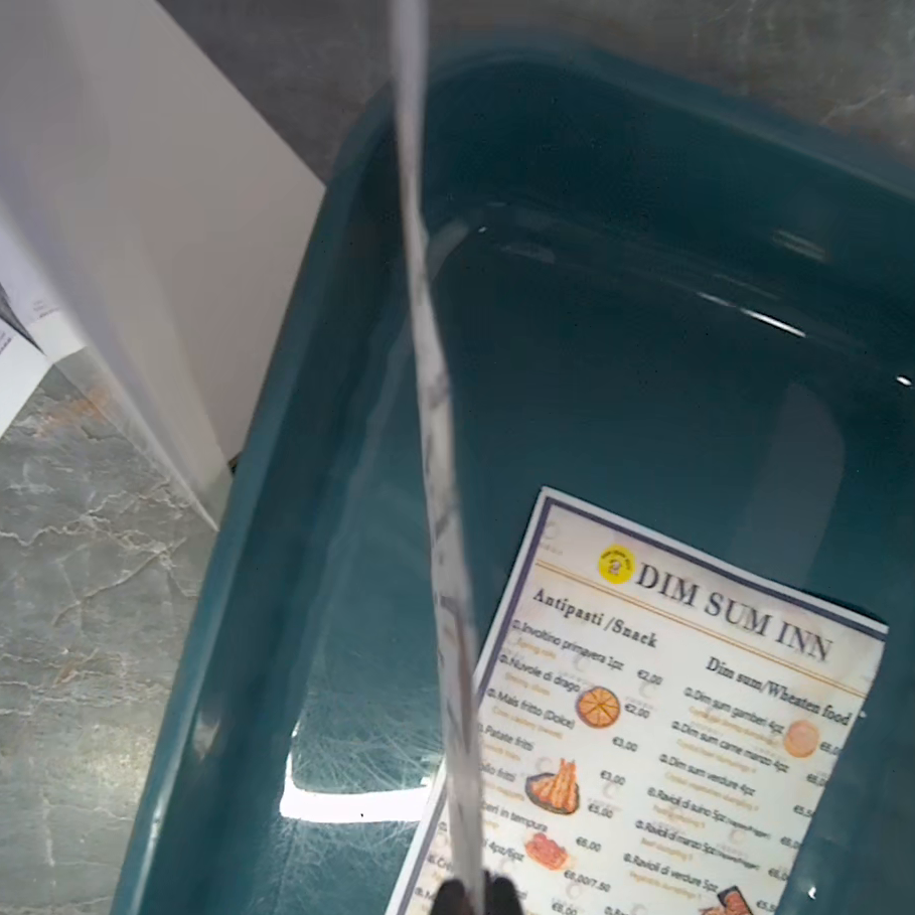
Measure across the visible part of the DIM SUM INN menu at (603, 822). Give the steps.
Real size ≈ 12.1 cm
Opposite edges: (484, 775), (780, 892)
Apparent size = √((780 − 484)² + (892 − 775)²) = 318 px
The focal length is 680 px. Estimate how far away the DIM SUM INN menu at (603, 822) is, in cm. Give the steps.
Distance = focal length × real size ÷ apparent size = 680 × 12.1 ÷ 318 = 25.9 cm
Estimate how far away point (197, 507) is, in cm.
24.5
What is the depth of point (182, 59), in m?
0.236
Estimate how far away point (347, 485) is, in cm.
24.2
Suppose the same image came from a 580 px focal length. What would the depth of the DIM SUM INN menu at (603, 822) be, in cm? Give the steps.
Distance = focal length × real size ÷ apparent size = 580 × 12.1 ÷ 318 = 22.1 cm
